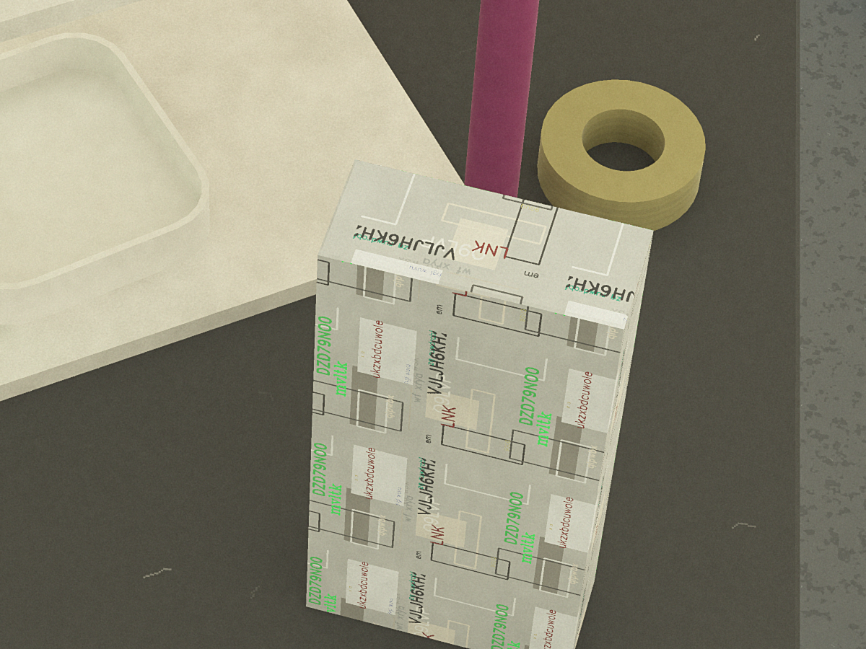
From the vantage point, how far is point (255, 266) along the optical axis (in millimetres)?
1102

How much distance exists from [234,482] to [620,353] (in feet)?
0.729

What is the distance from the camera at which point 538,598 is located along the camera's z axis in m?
0.978

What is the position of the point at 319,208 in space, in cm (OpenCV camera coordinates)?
(-4.3, -4.4, 112.1)

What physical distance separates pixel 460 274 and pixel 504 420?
0.200 feet

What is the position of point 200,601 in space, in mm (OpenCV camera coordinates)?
(-80, 95, 1019)

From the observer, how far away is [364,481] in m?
0.953

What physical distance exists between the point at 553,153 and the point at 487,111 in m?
0.076

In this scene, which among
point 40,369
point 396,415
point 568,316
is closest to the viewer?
point 568,316

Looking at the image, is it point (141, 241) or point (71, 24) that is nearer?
point (141, 241)

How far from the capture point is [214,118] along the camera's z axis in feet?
3.762

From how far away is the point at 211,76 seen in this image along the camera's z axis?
1.161m

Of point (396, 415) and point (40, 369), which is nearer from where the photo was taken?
point (396, 415)

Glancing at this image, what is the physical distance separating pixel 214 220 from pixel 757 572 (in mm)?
244

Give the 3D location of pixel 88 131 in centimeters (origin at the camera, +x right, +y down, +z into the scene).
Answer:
(-13.2, -7.4, 113.5)

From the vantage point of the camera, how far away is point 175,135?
3.651ft

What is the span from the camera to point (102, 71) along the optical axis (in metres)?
1.152

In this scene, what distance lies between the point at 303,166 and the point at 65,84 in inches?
3.93

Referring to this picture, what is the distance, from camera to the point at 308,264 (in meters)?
1.104

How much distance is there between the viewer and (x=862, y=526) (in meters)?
2.145

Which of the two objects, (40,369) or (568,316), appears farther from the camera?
(40,369)

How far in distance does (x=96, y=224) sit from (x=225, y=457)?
11.0 cm

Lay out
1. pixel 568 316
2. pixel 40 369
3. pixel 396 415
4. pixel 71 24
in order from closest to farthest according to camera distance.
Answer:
pixel 568 316 → pixel 396 415 → pixel 40 369 → pixel 71 24
